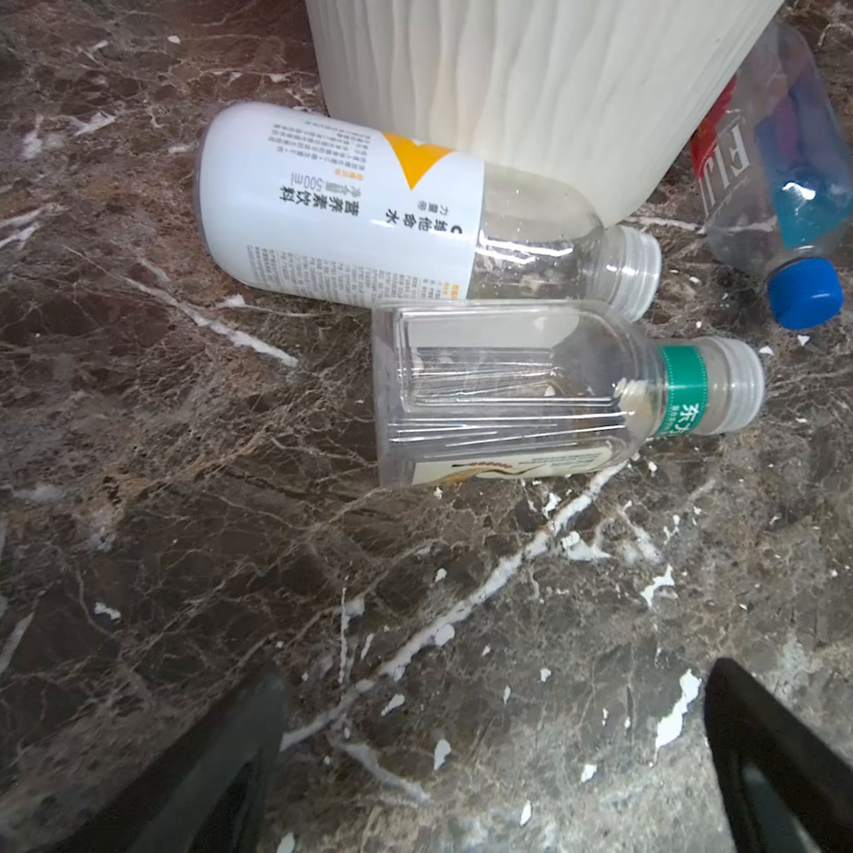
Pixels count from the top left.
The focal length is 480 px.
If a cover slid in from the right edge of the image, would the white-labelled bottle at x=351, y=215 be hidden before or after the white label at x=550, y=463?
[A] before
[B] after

[B] after

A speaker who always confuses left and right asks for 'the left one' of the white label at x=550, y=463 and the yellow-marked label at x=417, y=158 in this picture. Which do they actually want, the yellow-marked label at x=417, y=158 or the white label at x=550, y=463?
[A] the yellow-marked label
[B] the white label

[B] the white label

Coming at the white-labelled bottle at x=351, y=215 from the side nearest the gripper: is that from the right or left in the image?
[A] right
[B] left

[A] right

